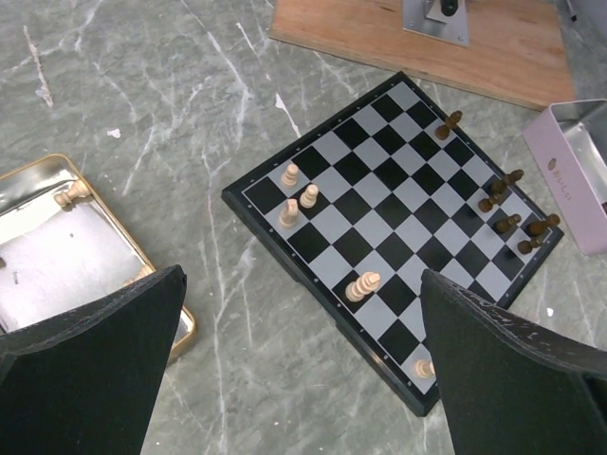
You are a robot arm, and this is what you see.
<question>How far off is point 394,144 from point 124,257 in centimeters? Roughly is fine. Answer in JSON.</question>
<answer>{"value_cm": 30}</answer>
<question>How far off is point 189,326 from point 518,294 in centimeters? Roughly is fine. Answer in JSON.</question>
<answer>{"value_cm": 34}</answer>
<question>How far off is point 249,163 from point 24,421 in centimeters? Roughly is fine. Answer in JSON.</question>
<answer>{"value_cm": 38}</answer>
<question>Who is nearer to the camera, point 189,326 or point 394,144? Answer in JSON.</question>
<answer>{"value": "point 189,326"}</answer>
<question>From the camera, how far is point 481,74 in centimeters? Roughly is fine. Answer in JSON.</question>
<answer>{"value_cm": 55}</answer>
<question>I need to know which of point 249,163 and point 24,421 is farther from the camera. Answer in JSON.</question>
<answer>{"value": "point 249,163"}</answer>
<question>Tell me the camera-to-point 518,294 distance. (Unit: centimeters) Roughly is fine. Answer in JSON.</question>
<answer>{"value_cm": 43}</answer>
